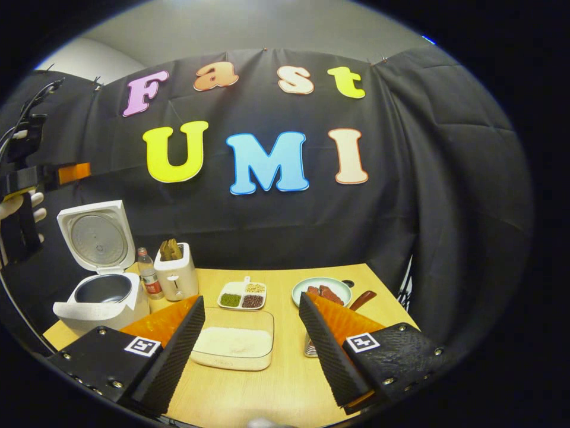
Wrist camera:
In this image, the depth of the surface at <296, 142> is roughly 31.2in.
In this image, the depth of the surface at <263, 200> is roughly 32.3in.
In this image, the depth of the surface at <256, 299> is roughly 22.2in.
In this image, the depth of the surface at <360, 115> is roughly 31.5in.
